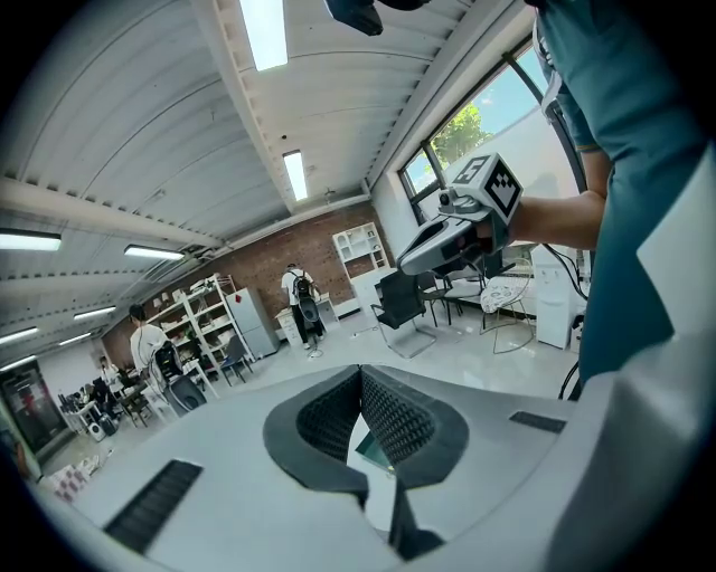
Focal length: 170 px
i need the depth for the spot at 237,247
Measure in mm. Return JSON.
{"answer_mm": 3775}
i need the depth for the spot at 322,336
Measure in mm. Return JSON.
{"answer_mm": 3823}
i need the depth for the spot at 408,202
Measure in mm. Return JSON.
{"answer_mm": 3547}
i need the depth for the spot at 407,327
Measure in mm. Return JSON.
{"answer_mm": 2818}
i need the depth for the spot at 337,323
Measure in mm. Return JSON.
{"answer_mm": 4229}
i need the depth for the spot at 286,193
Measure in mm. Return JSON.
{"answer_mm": 3030}
